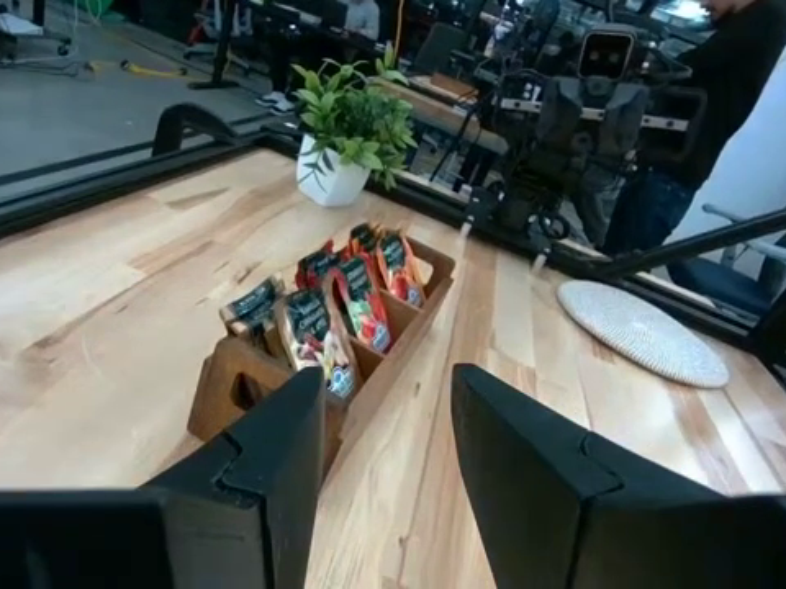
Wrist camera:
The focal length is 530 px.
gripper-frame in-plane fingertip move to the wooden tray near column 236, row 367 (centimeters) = 6.1 to the left, 5.9 down
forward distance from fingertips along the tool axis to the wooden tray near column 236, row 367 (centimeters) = 12.5
